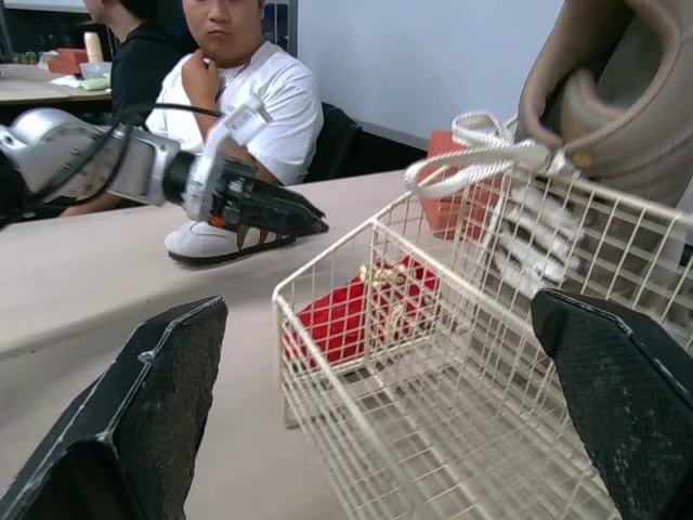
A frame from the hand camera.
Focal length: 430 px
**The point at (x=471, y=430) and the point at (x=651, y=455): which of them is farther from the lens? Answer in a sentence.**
The farther one is the point at (x=471, y=430).

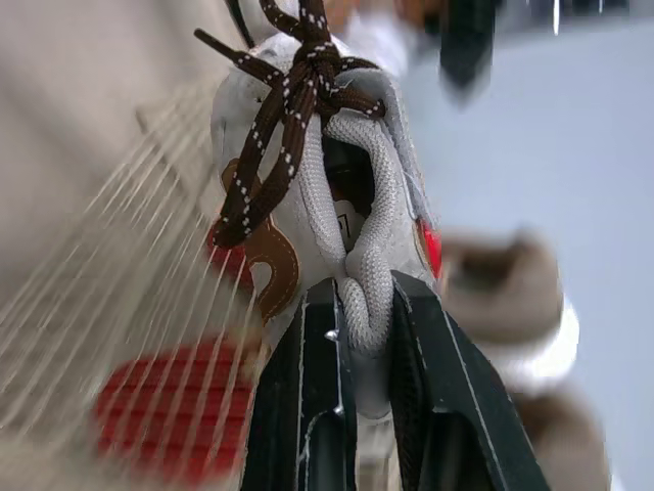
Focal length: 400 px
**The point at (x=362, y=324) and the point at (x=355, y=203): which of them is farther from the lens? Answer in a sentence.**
The farther one is the point at (x=355, y=203).

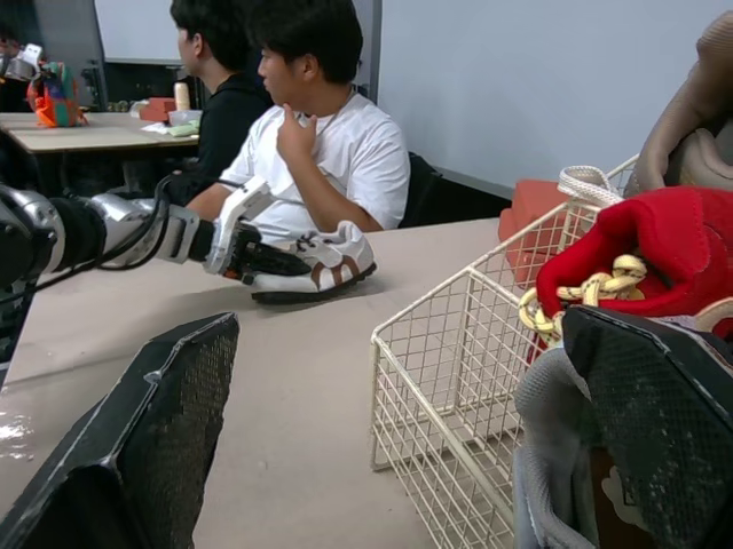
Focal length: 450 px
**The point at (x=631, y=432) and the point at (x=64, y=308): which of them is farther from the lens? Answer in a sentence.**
The farther one is the point at (x=64, y=308).

